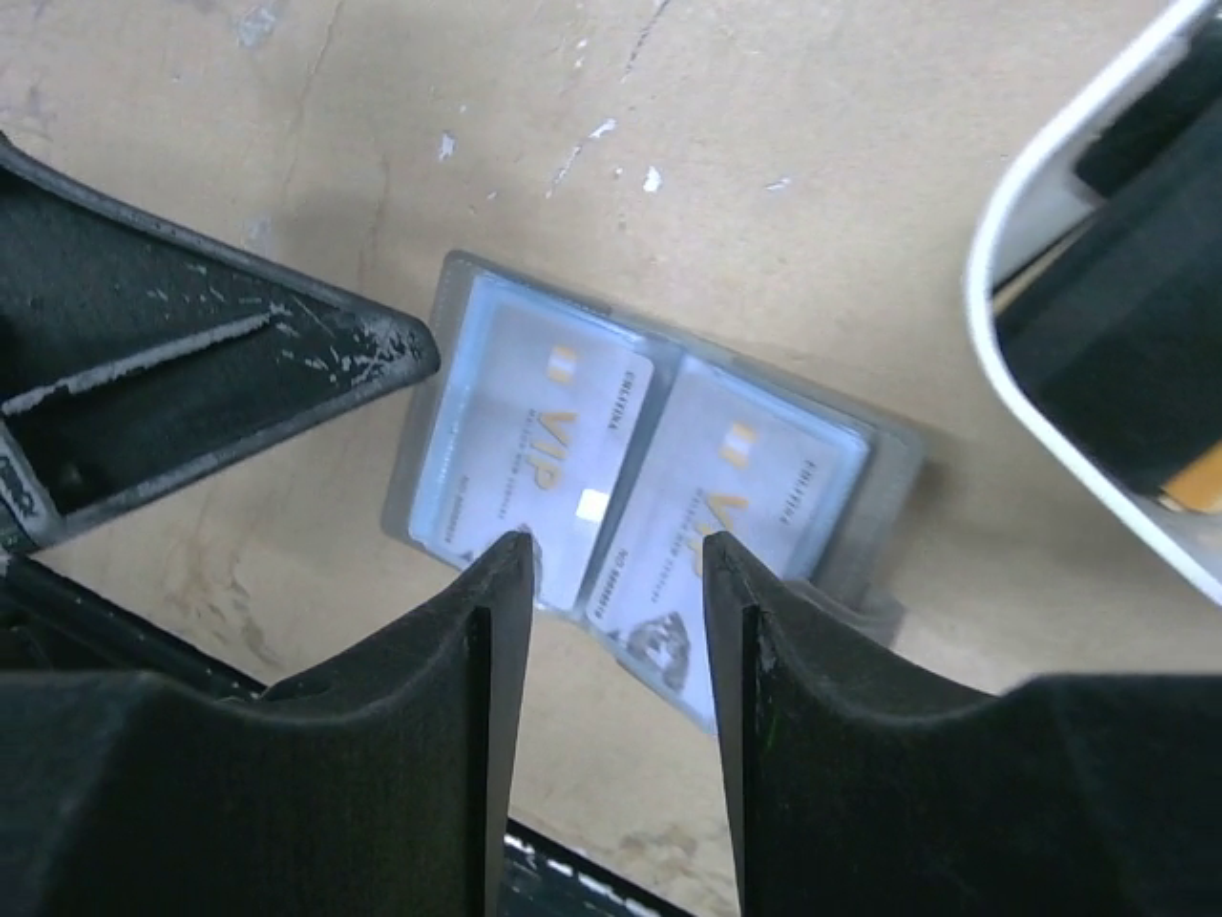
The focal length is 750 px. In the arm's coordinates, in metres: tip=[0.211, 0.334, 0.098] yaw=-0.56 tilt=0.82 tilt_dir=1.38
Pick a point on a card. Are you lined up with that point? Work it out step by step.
Card: at (739, 463)
Spot straight below the gripper: (708, 492)
Error right in the image ≈ 0.009 m
Error up in the image ≈ 0.009 m
Image right, in the arm's axes = (cos(yaw), sin(yaw)) = (cos(-0.56), sin(-0.56)) = (0.847, -0.531)
Image up, in the arm's axes = (-sin(yaw), cos(yaw)) = (0.531, 0.847)
Move = error right · image right + error up · image up = 0.009 · (0.847, -0.531) + 0.009 · (0.531, 0.847) = (0.012, 0.003) m
Target = tip + move = (0.211, 0.334) + (0.012, 0.003) = (0.223, 0.337) m
Length of the move = √(0.012² + 0.003²) = 0.012 m
Lined up (within 0.02 m)? 0.012 < 0.02, so yes
